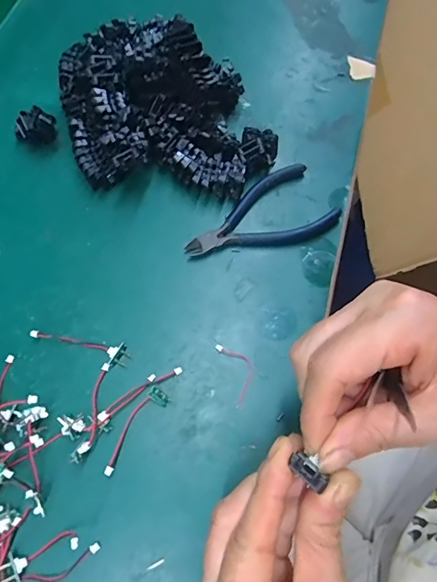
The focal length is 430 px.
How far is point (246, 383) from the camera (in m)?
0.286
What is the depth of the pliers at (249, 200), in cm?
33.1
